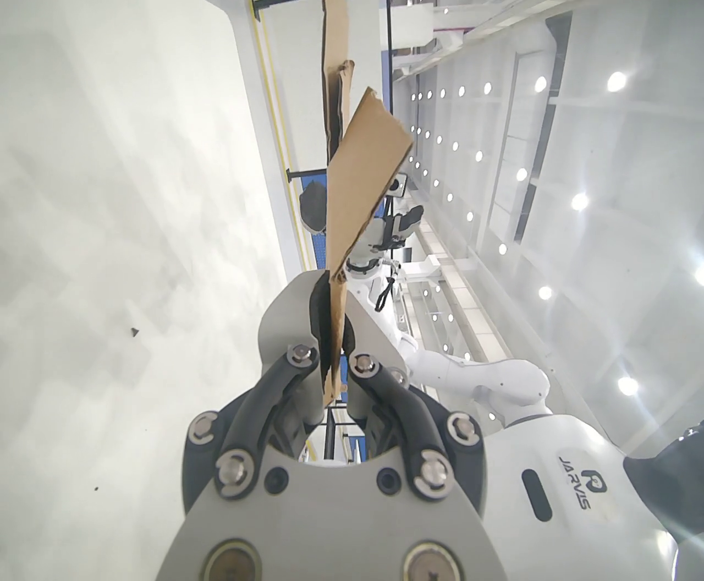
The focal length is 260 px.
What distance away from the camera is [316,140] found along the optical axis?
2760 millimetres

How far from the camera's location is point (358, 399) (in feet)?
0.29

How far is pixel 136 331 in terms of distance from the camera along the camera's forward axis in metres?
0.23

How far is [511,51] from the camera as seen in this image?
431.7cm

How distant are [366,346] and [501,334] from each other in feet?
20.80

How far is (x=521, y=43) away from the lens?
4.05 meters

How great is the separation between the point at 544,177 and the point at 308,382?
577.9 cm

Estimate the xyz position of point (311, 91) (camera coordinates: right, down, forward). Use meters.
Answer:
(-0.242, -1.992, 2.492)

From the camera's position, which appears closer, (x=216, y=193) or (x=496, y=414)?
(x=216, y=193)

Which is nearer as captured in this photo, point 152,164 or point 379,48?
point 152,164

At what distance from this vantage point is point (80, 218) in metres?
0.18

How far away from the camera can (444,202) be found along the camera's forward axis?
7.17 metres

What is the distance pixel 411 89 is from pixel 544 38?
3761mm

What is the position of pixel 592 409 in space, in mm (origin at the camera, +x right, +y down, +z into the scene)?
(3895, 1727, 3731)

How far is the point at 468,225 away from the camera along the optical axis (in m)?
6.51

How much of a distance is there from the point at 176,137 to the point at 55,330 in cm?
23.9

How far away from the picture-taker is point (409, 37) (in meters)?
4.02

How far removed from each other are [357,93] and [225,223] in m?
2.81

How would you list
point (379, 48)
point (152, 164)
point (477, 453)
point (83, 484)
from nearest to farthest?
1. point (477, 453)
2. point (83, 484)
3. point (152, 164)
4. point (379, 48)

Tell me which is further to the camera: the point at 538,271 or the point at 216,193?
the point at 538,271

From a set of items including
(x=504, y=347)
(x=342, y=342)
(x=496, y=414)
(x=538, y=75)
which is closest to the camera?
(x=342, y=342)

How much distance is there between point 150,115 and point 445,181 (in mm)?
7964

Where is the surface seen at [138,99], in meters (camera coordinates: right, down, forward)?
(-0.186, -0.184, 0.231)
